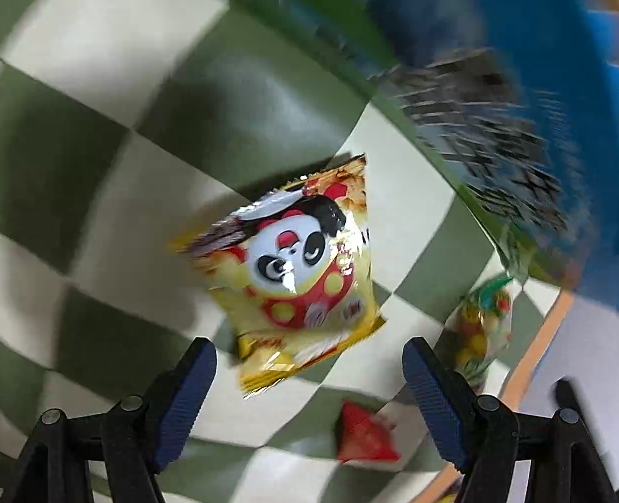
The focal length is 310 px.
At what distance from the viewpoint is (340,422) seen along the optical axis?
0.626 ft

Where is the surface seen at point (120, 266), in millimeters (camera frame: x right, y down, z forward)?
(-81, 6, 114)

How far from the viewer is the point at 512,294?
0.22 meters

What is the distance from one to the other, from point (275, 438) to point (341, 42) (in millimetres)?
222

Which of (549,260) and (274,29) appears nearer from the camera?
(274,29)

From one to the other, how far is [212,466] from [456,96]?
9.80 inches

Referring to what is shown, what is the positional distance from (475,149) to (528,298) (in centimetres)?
20.2

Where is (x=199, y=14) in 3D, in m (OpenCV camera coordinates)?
(-0.043, -0.095, 0.089)

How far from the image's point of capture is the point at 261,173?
122mm

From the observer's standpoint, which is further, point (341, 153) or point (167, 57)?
point (341, 153)

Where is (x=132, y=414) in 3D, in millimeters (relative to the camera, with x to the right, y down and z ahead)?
(-47, 43, 63)

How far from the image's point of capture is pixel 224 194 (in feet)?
0.39

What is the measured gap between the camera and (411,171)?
14.6 centimetres

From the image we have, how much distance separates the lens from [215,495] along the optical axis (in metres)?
0.17

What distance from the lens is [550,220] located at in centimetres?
11.4

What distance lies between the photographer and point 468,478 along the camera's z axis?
46mm

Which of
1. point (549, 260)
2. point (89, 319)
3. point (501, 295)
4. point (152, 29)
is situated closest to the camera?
point (152, 29)

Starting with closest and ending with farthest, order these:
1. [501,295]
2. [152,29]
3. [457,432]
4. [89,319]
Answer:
[457,432]
[152,29]
[89,319]
[501,295]

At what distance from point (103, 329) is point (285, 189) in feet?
0.36

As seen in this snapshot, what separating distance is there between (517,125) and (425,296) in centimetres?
11.9

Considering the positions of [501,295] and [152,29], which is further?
[501,295]

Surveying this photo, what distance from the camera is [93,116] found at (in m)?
0.09

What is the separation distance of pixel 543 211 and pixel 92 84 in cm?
20.2
